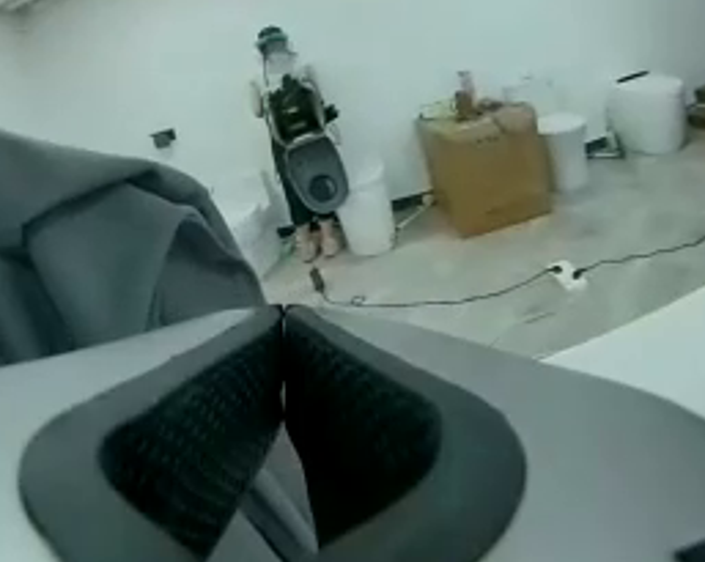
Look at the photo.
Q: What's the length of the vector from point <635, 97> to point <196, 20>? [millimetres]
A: 3201 mm.
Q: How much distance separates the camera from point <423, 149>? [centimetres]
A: 283.0 cm.
